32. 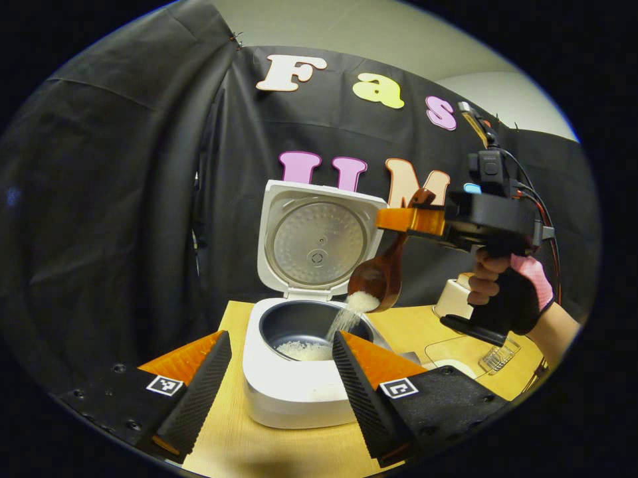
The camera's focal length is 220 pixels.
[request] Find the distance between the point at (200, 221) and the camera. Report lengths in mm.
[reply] ~616 mm.
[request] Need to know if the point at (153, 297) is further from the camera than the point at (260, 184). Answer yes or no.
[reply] No.
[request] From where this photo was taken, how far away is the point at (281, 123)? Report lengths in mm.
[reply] ~655 mm.
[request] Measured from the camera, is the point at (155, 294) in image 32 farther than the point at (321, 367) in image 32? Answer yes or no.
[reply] Yes.
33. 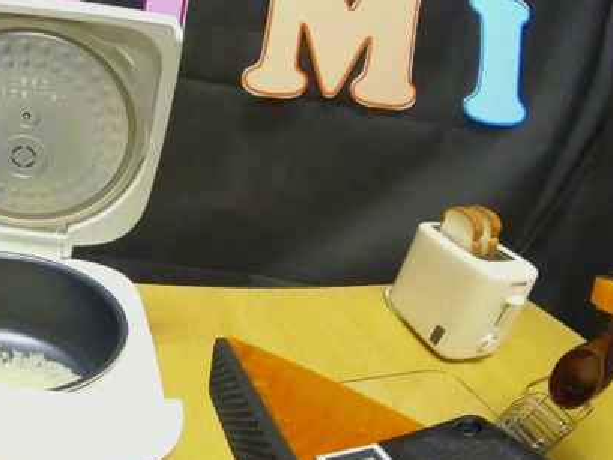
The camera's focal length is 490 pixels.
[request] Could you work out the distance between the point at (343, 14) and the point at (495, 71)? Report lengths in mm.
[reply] ~348 mm.
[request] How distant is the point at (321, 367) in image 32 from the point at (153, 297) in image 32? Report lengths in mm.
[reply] ~536 mm.
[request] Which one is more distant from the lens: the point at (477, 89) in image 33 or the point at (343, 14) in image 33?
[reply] The point at (477, 89) in image 33.
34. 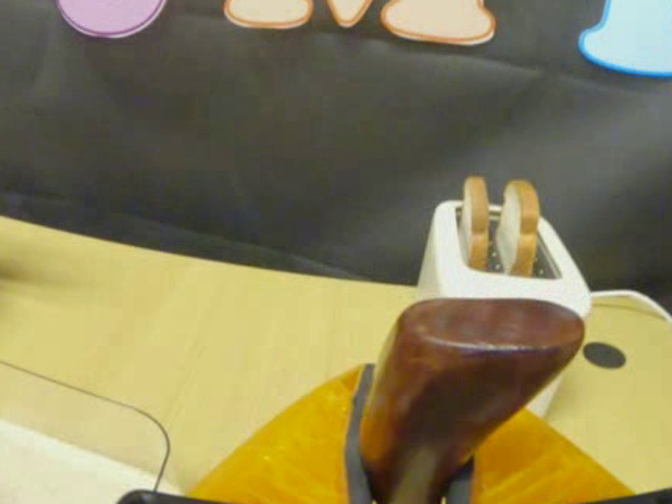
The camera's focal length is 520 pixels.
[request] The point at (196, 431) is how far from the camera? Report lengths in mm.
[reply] ~385 mm.
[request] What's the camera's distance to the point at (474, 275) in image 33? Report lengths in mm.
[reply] ~639 mm.
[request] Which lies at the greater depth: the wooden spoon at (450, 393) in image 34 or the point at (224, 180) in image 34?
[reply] The point at (224, 180) in image 34.
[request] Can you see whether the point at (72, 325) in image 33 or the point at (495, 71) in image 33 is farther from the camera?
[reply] The point at (495, 71) in image 33.
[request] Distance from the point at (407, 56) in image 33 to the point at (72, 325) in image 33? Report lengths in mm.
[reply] ~716 mm.
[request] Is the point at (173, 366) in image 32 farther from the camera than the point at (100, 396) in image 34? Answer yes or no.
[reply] No.
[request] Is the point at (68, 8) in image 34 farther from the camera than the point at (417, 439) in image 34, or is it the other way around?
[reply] The point at (68, 8) in image 34.
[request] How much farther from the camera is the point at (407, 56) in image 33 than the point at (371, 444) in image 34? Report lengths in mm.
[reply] 708 mm.
